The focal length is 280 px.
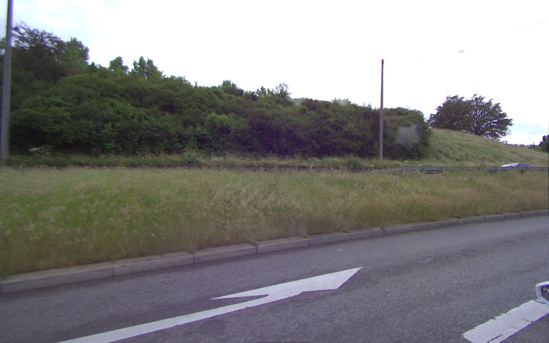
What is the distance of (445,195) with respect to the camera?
8.98m

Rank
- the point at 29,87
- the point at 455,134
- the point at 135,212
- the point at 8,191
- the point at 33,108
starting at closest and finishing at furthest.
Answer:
the point at 135,212, the point at 8,191, the point at 33,108, the point at 29,87, the point at 455,134

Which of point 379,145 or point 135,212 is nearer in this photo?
point 135,212

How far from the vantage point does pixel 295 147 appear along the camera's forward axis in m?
27.7

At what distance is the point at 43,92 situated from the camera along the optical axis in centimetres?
1883

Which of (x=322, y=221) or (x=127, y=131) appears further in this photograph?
(x=127, y=131)

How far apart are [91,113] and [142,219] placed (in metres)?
17.7

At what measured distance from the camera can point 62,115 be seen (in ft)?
57.1

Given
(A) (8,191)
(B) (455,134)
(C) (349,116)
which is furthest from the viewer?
(B) (455,134)

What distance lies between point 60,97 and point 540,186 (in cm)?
2746

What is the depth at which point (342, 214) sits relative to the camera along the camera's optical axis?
7107 millimetres

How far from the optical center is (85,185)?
615cm

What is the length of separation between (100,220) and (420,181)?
11.6 metres

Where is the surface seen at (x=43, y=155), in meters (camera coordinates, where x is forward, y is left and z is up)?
(16.85, 13.92, 1.07)

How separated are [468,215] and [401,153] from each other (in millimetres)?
26284

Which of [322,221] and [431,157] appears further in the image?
[431,157]

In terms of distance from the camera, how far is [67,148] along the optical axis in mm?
19136

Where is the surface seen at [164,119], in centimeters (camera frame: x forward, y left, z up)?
(2170, 866, 397)

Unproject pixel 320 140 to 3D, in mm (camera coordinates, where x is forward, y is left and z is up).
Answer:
(28299, -4463, 3201)

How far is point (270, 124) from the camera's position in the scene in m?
25.5

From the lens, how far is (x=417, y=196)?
8.33m

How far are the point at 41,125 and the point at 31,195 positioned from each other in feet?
50.1

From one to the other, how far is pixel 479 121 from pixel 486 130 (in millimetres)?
4739
